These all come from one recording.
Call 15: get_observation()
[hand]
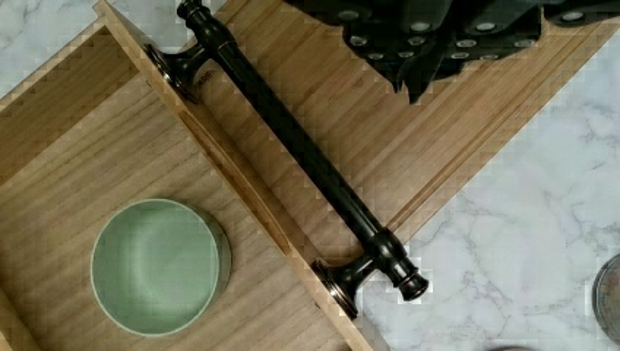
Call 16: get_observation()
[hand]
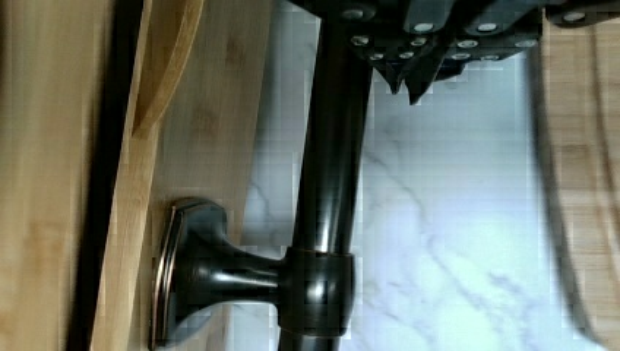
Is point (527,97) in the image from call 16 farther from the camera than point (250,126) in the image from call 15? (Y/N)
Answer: N
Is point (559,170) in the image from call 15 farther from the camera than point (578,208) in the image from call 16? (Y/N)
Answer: Y
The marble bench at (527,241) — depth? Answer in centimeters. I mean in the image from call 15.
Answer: About 42.9 cm
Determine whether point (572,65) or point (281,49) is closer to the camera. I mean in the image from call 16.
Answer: Point (572,65)
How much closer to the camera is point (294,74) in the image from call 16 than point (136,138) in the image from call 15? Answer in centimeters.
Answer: 19.3 cm
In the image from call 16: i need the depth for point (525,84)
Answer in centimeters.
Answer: About 22.9 cm
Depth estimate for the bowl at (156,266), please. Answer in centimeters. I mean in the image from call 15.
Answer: About 42.4 cm
